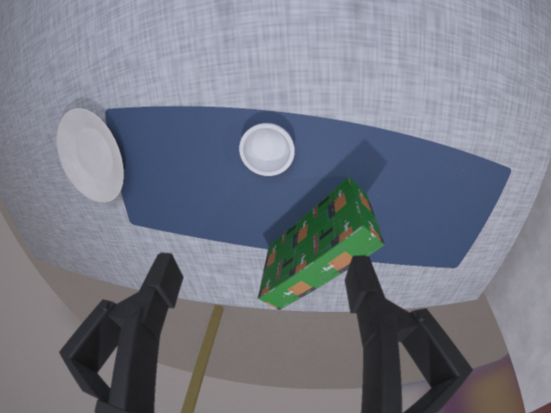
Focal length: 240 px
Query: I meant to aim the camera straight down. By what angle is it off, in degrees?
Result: ~34 deg
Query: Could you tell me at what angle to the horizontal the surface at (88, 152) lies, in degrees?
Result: ~0 deg
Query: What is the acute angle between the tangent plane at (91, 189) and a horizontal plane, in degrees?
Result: ~27 deg
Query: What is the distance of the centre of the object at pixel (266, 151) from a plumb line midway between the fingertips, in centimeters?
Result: ~2.8cm
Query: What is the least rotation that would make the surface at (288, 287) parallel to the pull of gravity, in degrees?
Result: ~90 deg
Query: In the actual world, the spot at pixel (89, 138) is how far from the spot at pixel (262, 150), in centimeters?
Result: ~27.9cm
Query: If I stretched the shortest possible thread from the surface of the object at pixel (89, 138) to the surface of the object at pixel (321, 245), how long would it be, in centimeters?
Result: ~24.2cm
